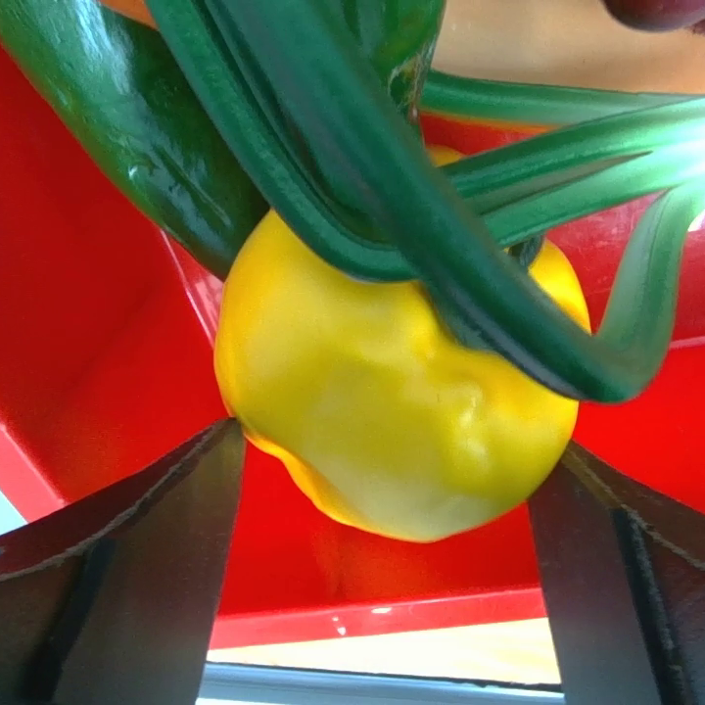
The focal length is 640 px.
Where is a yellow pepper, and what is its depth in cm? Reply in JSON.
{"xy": [415, 434], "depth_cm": 10.4}
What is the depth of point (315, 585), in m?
0.154
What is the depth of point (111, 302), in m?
0.154
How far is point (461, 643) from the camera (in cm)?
29.1
